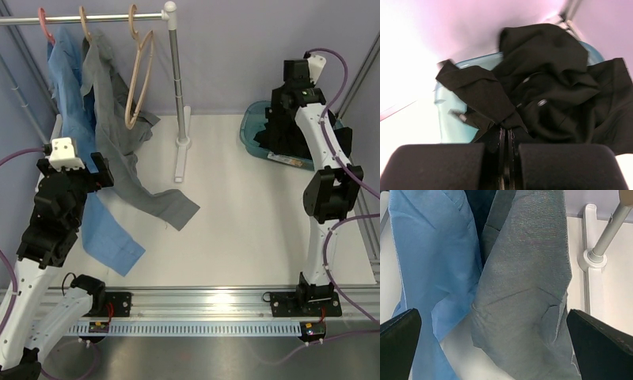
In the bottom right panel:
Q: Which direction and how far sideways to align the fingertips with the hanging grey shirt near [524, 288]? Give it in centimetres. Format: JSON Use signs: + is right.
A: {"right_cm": 2.7}
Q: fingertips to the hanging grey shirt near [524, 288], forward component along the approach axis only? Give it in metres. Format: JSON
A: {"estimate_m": 0.080}
